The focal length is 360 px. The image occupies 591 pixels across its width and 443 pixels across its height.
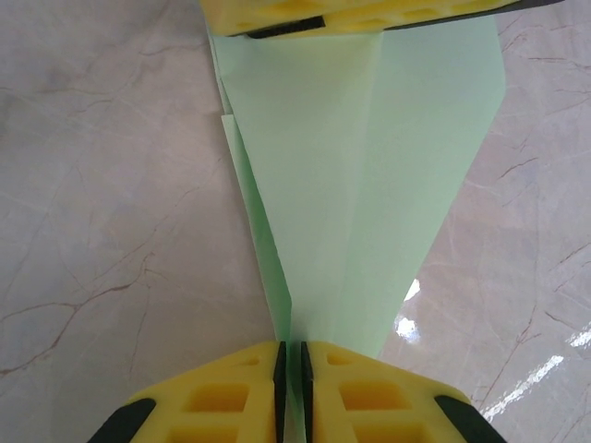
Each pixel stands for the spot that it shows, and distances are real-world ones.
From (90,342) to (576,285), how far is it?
0.154m

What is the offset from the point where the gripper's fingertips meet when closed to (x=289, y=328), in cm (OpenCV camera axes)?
(-0.1, -0.7, 0.3)

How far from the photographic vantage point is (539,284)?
12.3 cm

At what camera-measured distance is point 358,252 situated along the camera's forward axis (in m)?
0.101

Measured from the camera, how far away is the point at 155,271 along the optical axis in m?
0.086

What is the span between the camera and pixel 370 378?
70mm

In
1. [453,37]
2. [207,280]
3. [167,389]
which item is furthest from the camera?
[453,37]

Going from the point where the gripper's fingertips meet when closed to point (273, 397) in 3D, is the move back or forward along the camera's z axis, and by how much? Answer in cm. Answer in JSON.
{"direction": "back", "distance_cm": 2.8}

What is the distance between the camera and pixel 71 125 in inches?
3.19

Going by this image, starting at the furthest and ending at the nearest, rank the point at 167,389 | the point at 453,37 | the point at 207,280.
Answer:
the point at 453,37
the point at 207,280
the point at 167,389

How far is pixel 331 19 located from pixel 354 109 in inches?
1.09

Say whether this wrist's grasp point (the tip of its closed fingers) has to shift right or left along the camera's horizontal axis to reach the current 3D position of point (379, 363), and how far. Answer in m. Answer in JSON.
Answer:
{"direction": "right", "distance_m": 0.018}

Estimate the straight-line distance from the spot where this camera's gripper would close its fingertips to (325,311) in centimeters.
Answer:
1.5

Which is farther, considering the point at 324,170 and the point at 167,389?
the point at 324,170

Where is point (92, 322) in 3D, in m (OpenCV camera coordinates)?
(-0.045, 0.023, 0.082)

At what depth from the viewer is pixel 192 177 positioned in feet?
0.291

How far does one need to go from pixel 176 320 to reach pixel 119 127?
4.8 cm

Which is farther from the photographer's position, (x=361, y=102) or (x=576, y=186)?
(x=576, y=186)

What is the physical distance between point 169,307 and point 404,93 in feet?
0.287

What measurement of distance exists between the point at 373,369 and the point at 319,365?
0.011m

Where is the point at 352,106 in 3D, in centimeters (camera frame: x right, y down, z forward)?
(1.7, -3.2, 10.1)

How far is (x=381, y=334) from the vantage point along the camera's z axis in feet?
0.340

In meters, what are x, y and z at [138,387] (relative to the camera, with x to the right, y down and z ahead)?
(-0.036, 0.039, 0.084)

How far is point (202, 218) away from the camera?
0.089 meters

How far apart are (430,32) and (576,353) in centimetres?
12.1

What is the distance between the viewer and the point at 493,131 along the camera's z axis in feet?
0.386

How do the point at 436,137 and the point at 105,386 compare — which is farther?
the point at 436,137
